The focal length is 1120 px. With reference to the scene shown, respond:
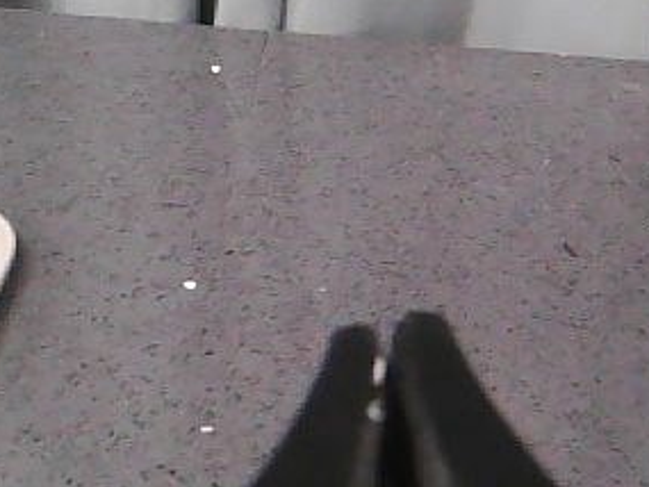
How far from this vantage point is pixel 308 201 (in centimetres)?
56.0

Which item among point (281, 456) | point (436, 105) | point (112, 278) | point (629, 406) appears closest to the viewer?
point (281, 456)

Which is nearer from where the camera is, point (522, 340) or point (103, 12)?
point (522, 340)

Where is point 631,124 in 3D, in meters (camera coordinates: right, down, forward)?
(0.176, -0.068, 0.631)

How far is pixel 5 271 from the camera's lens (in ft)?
1.607

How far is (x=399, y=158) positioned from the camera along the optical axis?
0.593 m

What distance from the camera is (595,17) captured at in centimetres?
68.9

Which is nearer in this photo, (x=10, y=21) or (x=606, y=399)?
(x=606, y=399)

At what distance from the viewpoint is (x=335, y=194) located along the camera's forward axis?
1.858ft

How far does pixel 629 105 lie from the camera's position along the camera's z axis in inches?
25.42

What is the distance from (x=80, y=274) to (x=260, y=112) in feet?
0.505

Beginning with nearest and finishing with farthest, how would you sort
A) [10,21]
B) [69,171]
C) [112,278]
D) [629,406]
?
[629,406]
[112,278]
[69,171]
[10,21]

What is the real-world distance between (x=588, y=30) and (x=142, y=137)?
11.57 inches

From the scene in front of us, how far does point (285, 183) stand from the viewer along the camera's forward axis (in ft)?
1.870

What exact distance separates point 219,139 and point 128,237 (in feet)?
0.295

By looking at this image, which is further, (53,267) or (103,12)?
(103,12)

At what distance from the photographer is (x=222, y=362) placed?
1.562 feet

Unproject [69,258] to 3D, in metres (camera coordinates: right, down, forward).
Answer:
(-0.115, 0.006, 0.518)

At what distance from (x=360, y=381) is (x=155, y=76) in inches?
21.98

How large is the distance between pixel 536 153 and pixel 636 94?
0.313ft

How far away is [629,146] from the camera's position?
61.3 centimetres

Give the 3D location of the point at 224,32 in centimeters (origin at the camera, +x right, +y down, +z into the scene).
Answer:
(-6.2, -12.9, 68.2)

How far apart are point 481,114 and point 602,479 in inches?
9.75
